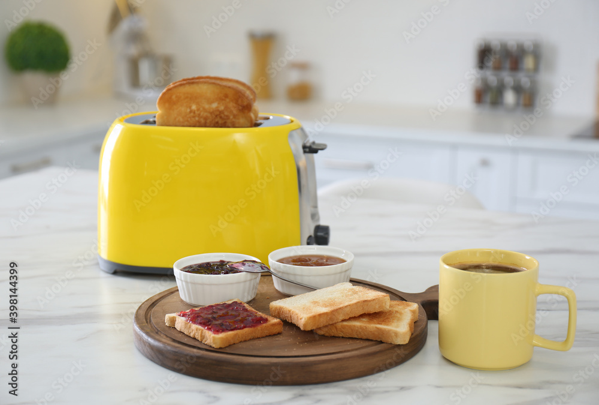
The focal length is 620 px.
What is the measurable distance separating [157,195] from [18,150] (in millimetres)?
1385

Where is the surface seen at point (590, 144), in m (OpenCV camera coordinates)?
(1.01, -0.20, 2.15)

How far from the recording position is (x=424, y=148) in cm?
238

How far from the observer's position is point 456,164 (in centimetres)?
235

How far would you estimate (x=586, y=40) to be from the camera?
2.63 m

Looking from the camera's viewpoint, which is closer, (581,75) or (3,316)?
(3,316)

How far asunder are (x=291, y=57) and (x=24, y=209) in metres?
2.08

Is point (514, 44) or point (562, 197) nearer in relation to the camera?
point (562, 197)

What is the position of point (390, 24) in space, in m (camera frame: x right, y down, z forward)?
(0.43, -0.85, 2.95)

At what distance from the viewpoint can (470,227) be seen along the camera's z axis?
4.09ft

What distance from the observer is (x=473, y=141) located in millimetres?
2293

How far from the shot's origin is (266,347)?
66 centimetres

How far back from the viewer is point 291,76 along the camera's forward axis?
3182 mm

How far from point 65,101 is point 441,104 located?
1878 millimetres

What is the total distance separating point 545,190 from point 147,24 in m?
2.30

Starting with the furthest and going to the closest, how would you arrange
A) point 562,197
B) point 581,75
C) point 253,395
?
1. point 581,75
2. point 562,197
3. point 253,395

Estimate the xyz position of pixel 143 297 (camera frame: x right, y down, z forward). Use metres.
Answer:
(-0.22, 0.14, 0.88)

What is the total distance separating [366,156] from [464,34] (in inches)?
32.9

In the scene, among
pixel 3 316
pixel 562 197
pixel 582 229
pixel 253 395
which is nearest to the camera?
pixel 253 395

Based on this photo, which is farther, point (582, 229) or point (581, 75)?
point (581, 75)

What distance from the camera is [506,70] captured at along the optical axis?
2.71m

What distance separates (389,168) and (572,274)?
1490 millimetres

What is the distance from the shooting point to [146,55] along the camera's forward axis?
130 inches
